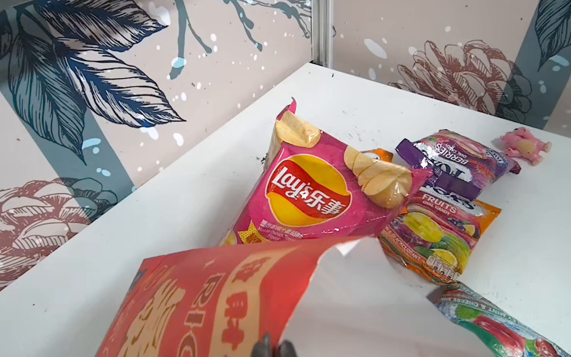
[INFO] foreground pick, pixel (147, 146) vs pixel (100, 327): pixel (100, 327)
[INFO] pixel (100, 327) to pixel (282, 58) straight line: 62.8 cm
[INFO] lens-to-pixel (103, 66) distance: 47.7 cm
